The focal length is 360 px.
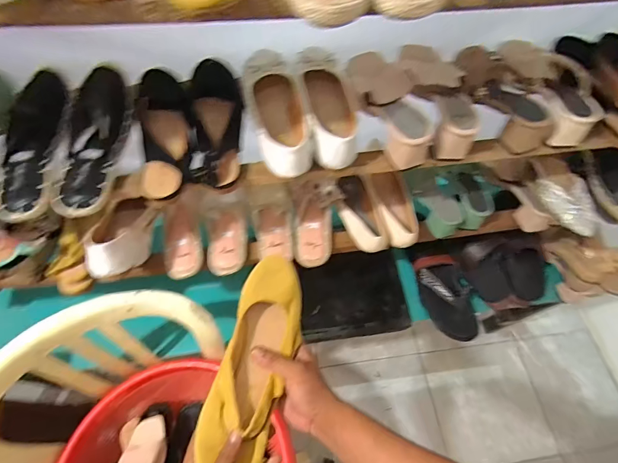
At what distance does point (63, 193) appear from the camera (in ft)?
1.58

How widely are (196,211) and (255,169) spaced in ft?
0.63

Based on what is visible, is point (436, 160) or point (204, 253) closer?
point (436, 160)

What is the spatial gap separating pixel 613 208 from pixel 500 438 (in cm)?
94.4

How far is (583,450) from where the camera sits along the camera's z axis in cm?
127.5

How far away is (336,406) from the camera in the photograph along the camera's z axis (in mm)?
438

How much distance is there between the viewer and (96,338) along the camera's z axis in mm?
663

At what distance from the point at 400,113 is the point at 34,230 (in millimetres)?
671

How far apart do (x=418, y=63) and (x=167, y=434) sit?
0.88 meters

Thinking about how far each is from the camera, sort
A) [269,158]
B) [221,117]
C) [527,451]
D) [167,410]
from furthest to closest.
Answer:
1. [527,451]
2. [167,410]
3. [221,117]
4. [269,158]

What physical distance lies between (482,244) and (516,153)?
0.32m

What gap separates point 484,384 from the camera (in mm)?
1347

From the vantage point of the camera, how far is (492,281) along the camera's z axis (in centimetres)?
86.9

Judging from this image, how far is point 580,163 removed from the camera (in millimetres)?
765

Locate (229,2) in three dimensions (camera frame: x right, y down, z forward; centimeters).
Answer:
(-6.7, -19.3, 30.3)

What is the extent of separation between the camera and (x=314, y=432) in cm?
44.5

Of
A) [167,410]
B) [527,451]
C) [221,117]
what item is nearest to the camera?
[221,117]

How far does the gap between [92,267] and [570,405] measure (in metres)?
1.65

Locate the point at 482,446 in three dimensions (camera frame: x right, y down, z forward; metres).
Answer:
(0.599, 0.743, 1.243)

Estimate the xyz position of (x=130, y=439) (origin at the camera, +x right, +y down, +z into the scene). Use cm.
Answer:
(-37.8, 44.1, 76.2)

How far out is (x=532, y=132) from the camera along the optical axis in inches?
21.03

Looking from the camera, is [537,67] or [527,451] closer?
[537,67]

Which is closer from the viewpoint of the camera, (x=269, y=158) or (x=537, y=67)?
(x=269, y=158)
